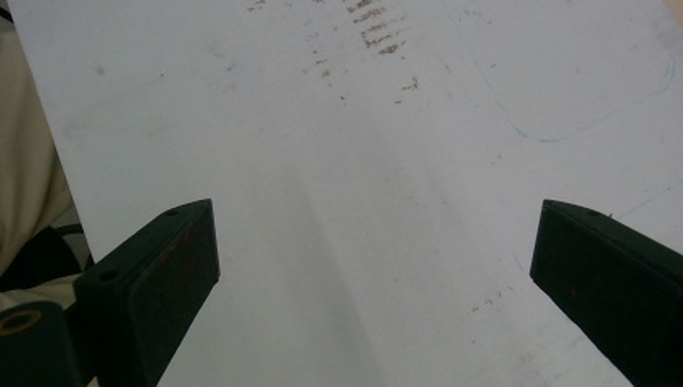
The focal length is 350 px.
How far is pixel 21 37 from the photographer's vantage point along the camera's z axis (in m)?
0.236

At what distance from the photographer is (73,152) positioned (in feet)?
0.735

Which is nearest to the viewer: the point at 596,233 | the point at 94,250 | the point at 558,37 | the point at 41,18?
the point at 596,233

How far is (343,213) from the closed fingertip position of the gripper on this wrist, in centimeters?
12.4

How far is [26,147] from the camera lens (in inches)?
14.51

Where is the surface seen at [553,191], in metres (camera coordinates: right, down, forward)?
(0.158, -0.001, 0.259)

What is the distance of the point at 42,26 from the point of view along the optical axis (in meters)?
0.240

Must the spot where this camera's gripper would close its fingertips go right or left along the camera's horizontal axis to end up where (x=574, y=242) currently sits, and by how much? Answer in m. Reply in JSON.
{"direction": "right", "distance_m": 0.044}

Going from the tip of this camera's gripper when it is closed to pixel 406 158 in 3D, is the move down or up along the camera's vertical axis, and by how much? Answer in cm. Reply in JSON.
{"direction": "up", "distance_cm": 3.1}

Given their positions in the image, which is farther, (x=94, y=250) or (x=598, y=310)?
(x=94, y=250)

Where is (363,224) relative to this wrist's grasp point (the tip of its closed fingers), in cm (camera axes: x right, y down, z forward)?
(0.6, 1.5, 12.4)

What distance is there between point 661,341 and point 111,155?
0.268m

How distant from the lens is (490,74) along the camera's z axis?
275 millimetres

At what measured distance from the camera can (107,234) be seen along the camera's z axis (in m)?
0.215

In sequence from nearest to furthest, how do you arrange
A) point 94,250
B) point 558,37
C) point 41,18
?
point 94,250 < point 41,18 < point 558,37

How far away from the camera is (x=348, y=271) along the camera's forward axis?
228mm

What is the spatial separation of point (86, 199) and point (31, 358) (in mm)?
207

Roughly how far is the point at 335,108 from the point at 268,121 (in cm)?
4.9

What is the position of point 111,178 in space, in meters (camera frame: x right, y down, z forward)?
(-0.147, -0.009, 0.223)

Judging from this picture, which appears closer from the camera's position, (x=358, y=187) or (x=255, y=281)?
(x=255, y=281)

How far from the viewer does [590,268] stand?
75 millimetres

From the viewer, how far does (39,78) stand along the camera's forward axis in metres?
0.232

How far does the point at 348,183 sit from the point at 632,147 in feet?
0.758

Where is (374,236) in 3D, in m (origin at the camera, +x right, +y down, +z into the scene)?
(0.022, 0.029, 0.235)

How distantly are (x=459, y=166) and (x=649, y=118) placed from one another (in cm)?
17.5

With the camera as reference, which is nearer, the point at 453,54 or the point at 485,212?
the point at 485,212

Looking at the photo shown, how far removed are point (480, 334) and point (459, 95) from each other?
172 mm
